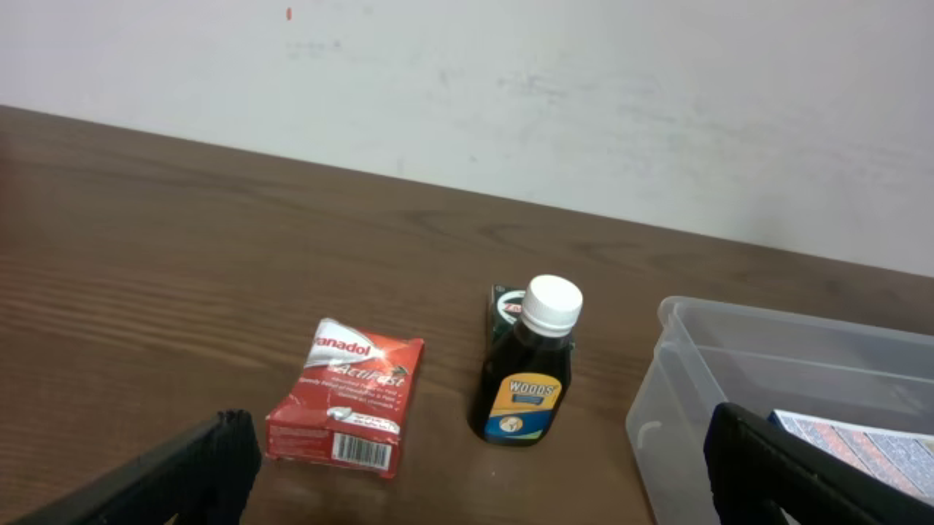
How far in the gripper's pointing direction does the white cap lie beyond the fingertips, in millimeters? 141
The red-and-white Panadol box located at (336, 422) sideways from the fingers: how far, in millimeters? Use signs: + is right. -69
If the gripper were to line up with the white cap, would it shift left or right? right
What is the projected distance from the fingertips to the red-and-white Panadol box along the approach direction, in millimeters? 113
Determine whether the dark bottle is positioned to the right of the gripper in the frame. yes
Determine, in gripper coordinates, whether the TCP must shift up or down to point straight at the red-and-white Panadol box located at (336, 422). down
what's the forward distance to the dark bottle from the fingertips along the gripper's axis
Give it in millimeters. 137
